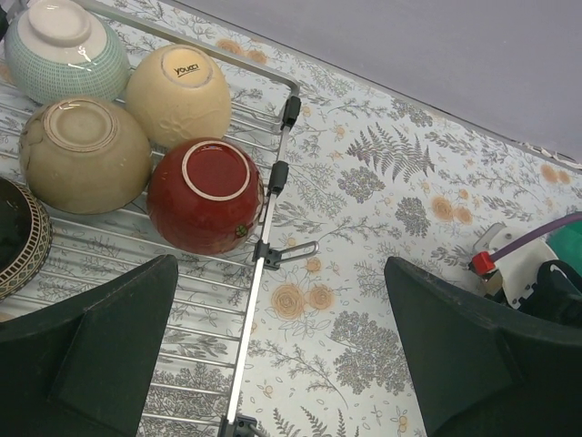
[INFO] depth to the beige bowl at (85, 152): 0.280 metres
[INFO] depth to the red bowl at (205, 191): 0.299 metres
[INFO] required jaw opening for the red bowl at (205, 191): 0.101 metres
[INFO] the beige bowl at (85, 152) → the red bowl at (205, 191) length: 0.097 metres
